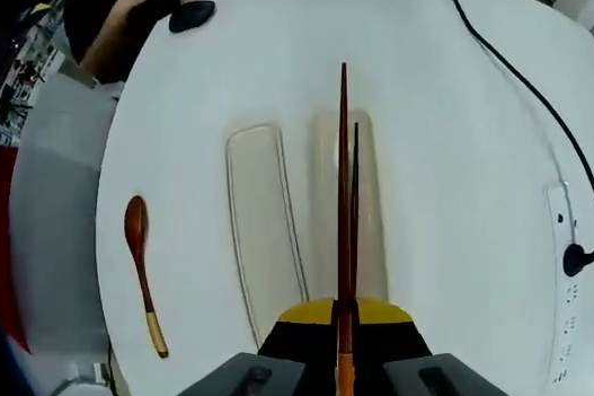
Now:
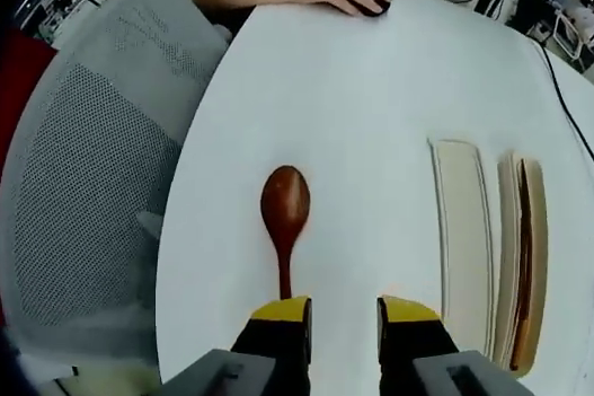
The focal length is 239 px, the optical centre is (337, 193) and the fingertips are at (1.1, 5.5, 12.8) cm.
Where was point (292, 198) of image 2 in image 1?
[136, 220]
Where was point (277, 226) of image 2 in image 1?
[132, 242]
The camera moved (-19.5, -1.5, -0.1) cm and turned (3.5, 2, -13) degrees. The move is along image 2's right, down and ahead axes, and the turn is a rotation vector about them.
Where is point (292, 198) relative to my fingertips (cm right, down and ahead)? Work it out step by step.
Same point in image 1: (136, 220)
Lens distortion: too large to triangulate
Estimated depth: about 18.4 cm
Right of the camera = (x - centre x) * depth / focal length = (292 - 337) * 18.4 / 239 = -3.5 cm
Down from the camera = (y - centre y) * depth / focal length = (198 - 193) * 18.4 / 239 = 0.4 cm
Offset = (right, down, depth) - fingertips = (-3.5, 0.4, 18.4) - (1.1, 5.5, 12.8) = (-4.6, -5.1, 5.6) cm
If I closed now, would that point be between the fingertips? no
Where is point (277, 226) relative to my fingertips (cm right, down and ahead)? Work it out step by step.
Same point in image 1: (132, 242)
Lens distortion: too large to triangulate
Estimated depth: about 17.8 cm
Right of the camera = (x - centre x) * depth / focal length = (277 - 337) * 17.8 / 239 = -4.5 cm
Down from the camera = (y - centre y) * depth / focal length = (226 - 193) * 17.8 / 239 = 2.5 cm
Offset = (right, down, depth) - fingertips = (-4.5, 2.5, 17.8) - (1.1, 5.5, 12.8) = (-5.6, -3.0, 5.0) cm
If I closed now, would that point be between the fingertips? no
